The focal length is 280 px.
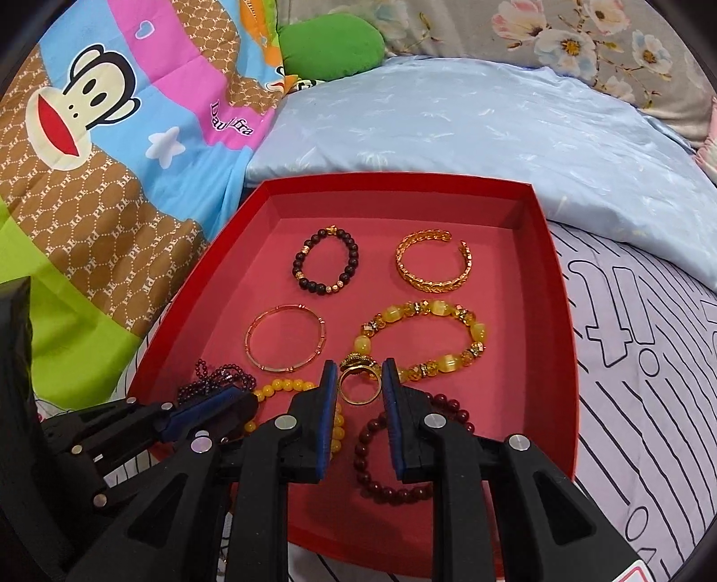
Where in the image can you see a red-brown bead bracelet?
(362, 448)

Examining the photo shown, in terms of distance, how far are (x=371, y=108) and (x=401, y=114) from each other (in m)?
0.067

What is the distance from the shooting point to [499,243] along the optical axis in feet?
0.674

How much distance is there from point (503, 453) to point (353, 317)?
13.9 centimetres

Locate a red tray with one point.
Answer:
(555, 314)

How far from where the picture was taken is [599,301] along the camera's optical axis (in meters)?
0.157

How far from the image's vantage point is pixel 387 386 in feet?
0.334

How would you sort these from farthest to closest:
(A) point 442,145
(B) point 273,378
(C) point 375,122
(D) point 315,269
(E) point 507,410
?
1. (C) point 375,122
2. (A) point 442,145
3. (D) point 315,269
4. (B) point 273,378
5. (E) point 507,410

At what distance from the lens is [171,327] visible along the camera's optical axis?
0.540 feet

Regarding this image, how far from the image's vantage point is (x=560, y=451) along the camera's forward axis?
8.4 cm

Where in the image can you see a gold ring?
[358, 393]

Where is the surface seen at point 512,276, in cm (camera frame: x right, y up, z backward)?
(11.4, 1.8, -18.6)

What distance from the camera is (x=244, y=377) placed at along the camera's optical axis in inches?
6.77

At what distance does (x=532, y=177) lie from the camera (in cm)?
20.2

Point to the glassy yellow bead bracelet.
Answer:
(479, 333)

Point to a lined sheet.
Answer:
(627,357)

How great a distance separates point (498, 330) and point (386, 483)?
0.115 m

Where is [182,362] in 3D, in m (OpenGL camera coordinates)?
(-0.134, -0.046, -0.175)

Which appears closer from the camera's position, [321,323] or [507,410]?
[507,410]

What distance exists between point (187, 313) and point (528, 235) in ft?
0.859

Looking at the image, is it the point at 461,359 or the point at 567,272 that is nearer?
the point at 461,359

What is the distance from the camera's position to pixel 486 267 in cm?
19.5
